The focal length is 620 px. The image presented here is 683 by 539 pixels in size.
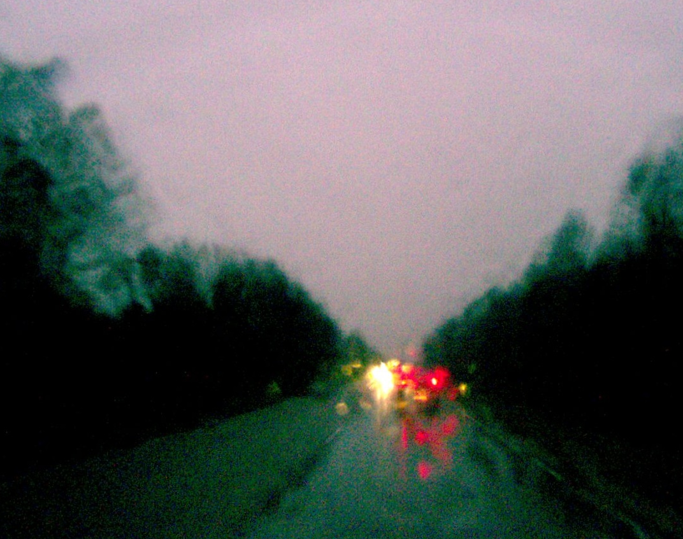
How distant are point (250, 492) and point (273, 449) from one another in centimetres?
433

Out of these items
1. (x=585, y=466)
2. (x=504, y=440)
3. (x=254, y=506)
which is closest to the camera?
(x=254, y=506)

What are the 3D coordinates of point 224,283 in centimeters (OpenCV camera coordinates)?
(-799, 128, 4435)

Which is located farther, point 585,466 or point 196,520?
point 585,466

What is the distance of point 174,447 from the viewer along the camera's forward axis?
12.3 metres

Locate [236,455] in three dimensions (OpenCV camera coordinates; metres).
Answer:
(-1.88, 3.39, 11.08)

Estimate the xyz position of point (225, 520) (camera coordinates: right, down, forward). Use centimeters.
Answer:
(-123, 267, 639)

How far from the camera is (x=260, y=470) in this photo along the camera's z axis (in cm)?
925

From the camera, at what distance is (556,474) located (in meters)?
8.30

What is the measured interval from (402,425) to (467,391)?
9.44 m

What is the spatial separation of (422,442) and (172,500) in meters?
15.6

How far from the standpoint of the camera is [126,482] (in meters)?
8.49

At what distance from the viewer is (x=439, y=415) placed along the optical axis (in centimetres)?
2154

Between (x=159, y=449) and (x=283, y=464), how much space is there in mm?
3752

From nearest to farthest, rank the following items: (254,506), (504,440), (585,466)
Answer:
(254,506) → (585,466) → (504,440)

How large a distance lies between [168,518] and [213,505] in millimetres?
583

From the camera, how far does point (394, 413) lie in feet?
71.3

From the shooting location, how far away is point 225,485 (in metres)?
7.99

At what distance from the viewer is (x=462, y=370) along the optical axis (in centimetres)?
3047

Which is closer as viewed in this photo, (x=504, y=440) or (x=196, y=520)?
(x=196, y=520)

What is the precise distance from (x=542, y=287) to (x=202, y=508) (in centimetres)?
4171

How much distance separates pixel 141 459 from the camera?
1058cm

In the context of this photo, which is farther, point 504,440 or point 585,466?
point 504,440
